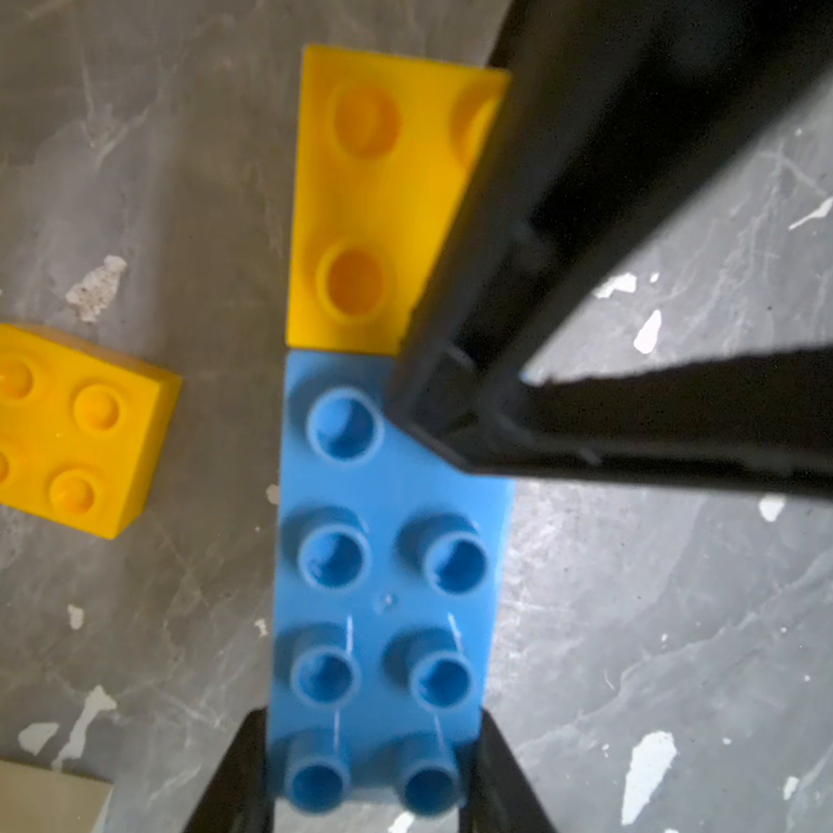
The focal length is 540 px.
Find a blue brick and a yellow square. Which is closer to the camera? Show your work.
Blue brick: at (392, 529), depth ≈ 7.4 cm
Yellow square: at (73, 407), depth ≈ 10.1 cm
Compare the depths: 7.4 < 10.1
Closer to the camera: blue brick
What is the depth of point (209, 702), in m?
0.134
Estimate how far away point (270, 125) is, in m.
0.117
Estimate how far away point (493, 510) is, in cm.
7.4
